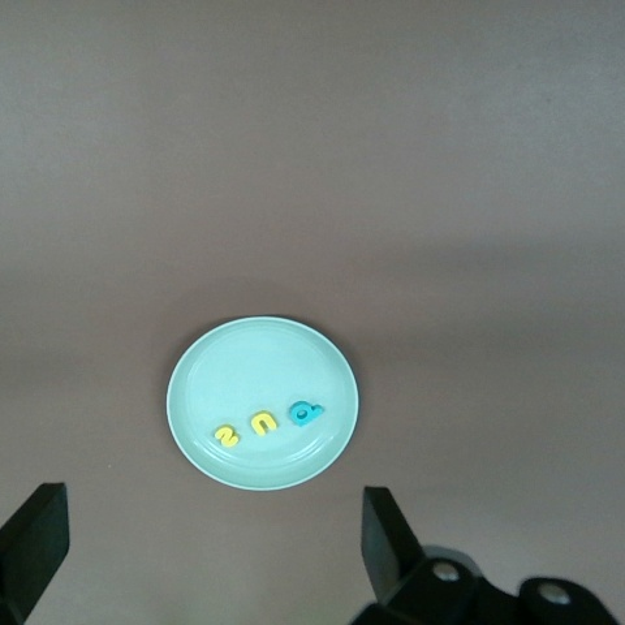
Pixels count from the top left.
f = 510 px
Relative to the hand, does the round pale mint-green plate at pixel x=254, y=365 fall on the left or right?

I'm going with right.

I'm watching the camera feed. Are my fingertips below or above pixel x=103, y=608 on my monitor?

The fingertips appear above pixel x=103, y=608 in the picture.

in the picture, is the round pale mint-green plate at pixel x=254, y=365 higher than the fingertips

Yes.

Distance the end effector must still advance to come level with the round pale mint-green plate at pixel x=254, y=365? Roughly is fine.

366 millimetres or so.

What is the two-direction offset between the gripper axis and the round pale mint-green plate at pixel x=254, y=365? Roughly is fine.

It's 16 millimetres right and 36 millimetres down.

